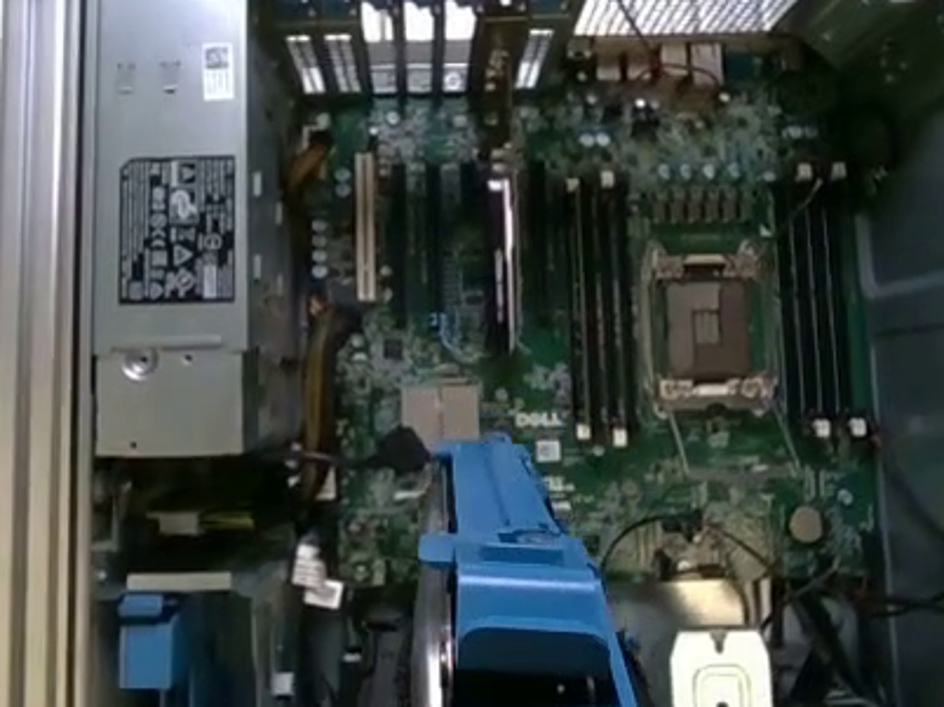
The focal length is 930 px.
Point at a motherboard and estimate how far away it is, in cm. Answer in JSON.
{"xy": [592, 271], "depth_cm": 54.1}
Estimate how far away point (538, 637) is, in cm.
10.2
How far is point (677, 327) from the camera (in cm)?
54.1
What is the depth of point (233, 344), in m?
0.395
